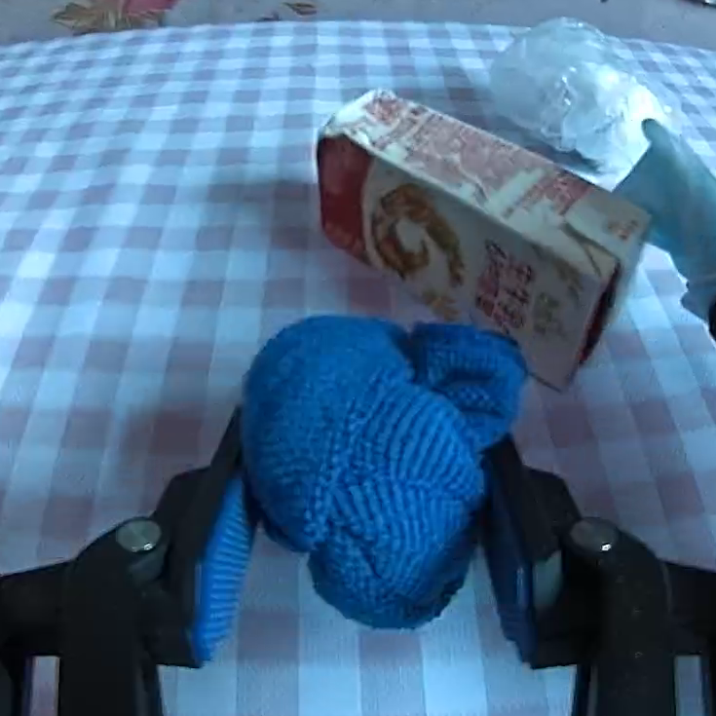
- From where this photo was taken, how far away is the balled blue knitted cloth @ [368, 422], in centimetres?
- 9.0cm
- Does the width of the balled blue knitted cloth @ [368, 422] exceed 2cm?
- Yes
